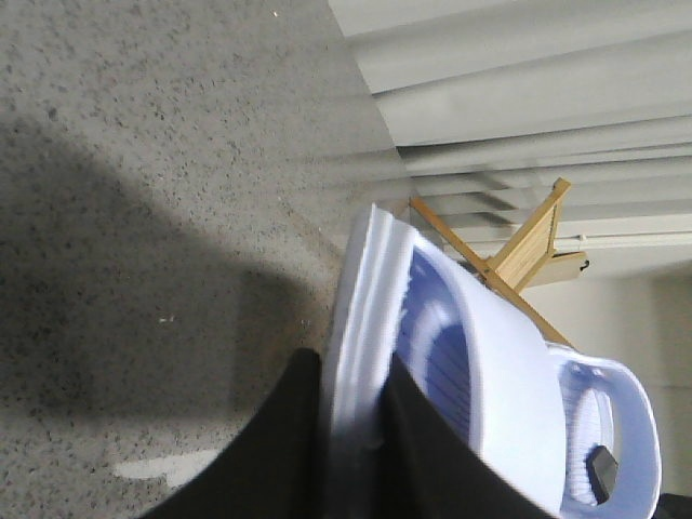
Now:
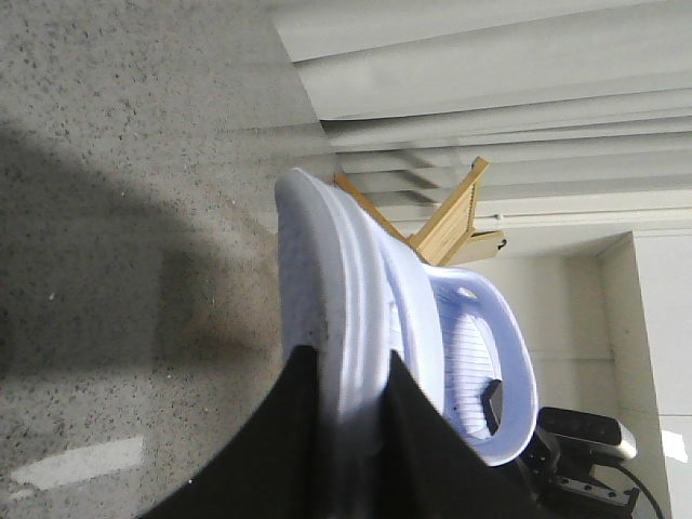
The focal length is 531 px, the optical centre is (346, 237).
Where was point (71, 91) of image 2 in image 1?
[190, 137]
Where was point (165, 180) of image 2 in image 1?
[263, 211]
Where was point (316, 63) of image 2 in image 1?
[394, 92]
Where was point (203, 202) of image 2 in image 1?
[294, 230]
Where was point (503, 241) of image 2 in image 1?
[586, 262]
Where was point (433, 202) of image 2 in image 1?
[510, 223]
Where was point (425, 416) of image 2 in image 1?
on the gripper
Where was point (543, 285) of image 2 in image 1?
[631, 310]
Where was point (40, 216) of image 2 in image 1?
[165, 248]
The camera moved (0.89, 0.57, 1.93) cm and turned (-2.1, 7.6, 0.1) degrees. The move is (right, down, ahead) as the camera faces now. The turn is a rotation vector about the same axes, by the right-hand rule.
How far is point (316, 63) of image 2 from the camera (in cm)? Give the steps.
Match in image 1: (394, 92)
Lens distortion: small
Without the rotation = (394, 92) rotated by (2.1, -7.6, -0.1) degrees = (323, 71)
Parallax in y = 71 - 63 = 8 px, too small to triangulate
Estimated depth ≈ 74.7 cm
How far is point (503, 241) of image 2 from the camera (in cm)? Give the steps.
Match in image 1: (586, 262)
Lens distortion: small
Without the rotation = (586, 262) rotated by (2.1, -7.6, -0.1) degrees = (505, 241)
Parallax in x = 505 - 503 = 2 px, too small to triangulate
Estimated depth ≈ 161.8 cm
